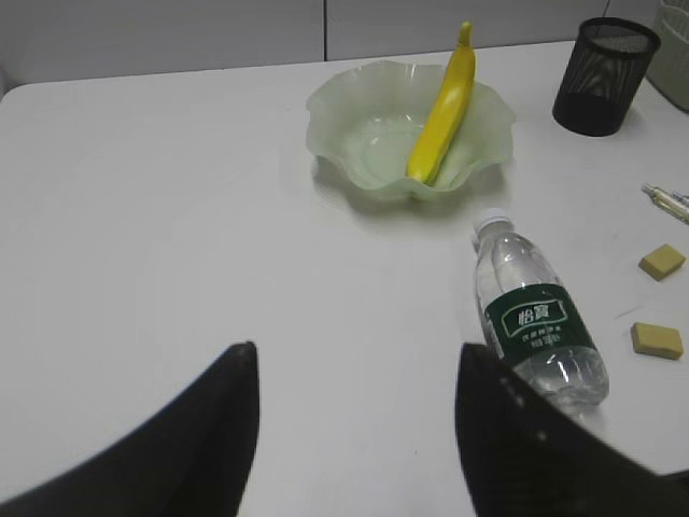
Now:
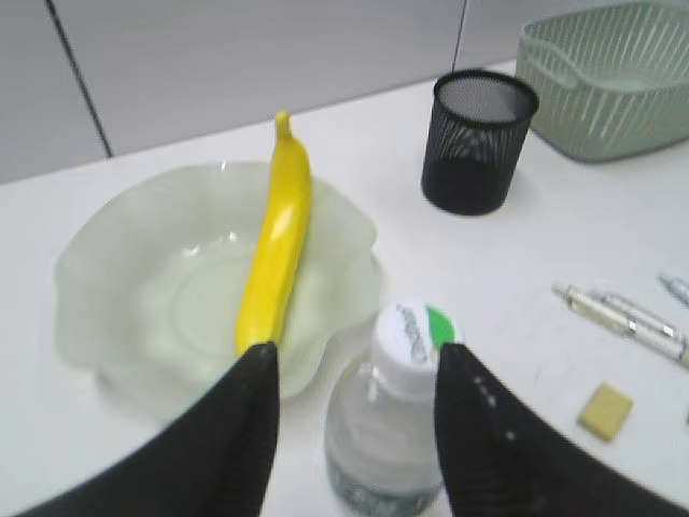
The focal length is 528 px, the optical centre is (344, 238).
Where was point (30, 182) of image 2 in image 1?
[271, 67]
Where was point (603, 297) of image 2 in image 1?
[681, 198]
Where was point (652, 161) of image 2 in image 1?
out of view
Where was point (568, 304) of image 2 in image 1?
[652, 199]
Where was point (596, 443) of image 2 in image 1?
[650, 275]
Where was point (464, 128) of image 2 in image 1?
[598, 58]
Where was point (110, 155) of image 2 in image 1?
[325, 60]
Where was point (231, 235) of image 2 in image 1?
[407, 116]
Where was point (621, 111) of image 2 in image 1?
out of view
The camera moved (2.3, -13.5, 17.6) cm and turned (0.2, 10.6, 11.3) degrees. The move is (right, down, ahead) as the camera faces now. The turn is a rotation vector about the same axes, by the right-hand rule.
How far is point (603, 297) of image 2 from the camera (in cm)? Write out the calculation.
In image 1: (681, 198)
Lens distortion: small
Without the rotation = (681, 198) rotated by (-0.2, -10.6, -11.3) degrees = (545, 153)
Shift in y = 153 - 297 = -144 px
Pixels from centre = 153 - 238 = -85 px
Depth = (focal length × move down - pixels from centre × move ahead) / shift = (528 × (-13.5) - (-85) × 17.6) / (-144) = (-7128 - (-1496)) / (-144) = -5632 / (-144) = 39.1 cm
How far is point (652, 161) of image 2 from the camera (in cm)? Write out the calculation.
In image 1: out of view, so can't triangulate
Estimated depth ≈ 51.8 cm
